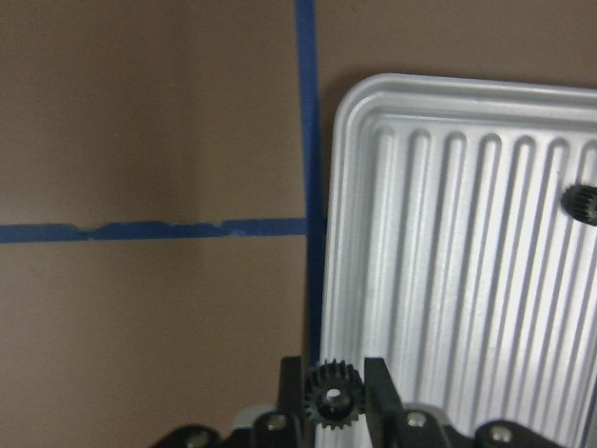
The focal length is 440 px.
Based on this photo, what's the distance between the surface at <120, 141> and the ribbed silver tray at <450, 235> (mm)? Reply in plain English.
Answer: Somewhere around 198 millimetres.
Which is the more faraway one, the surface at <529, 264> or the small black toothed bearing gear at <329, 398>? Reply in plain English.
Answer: The surface at <529, 264> is further.
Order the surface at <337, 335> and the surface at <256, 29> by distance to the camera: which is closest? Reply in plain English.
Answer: I'd say the surface at <256, 29>.
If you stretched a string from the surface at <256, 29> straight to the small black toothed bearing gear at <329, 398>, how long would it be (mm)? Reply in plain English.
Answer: Roughly 185 millimetres.
